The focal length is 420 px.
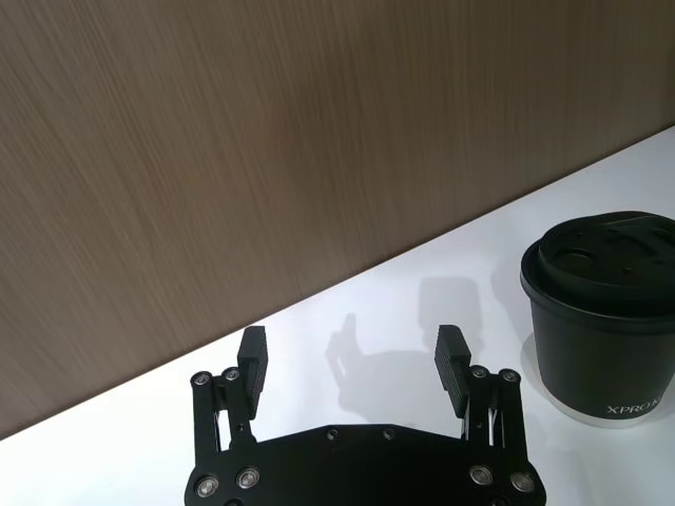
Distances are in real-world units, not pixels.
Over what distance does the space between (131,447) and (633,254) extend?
0.340 meters

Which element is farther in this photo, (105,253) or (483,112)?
(483,112)

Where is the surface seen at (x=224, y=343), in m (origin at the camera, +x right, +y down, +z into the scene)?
(-0.103, 0.080, 0.378)

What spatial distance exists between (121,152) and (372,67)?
0.713 ft

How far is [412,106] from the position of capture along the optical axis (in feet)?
1.300

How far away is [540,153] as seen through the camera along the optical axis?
50.1cm

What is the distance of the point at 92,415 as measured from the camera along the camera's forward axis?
0.333 meters

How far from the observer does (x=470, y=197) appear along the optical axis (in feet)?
1.560

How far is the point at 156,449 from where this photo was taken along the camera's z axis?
0.293 m

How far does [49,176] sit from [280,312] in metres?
0.217

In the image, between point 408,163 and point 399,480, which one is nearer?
point 399,480

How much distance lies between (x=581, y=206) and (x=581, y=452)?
0.312m

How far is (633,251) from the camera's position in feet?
0.668

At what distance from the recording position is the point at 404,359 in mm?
320

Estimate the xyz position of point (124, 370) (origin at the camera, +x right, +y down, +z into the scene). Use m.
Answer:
(-0.184, 0.101, 0.359)

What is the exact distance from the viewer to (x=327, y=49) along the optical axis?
33.9 cm

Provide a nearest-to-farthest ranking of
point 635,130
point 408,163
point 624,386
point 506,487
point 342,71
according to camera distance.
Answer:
point 506,487 → point 624,386 → point 342,71 → point 408,163 → point 635,130
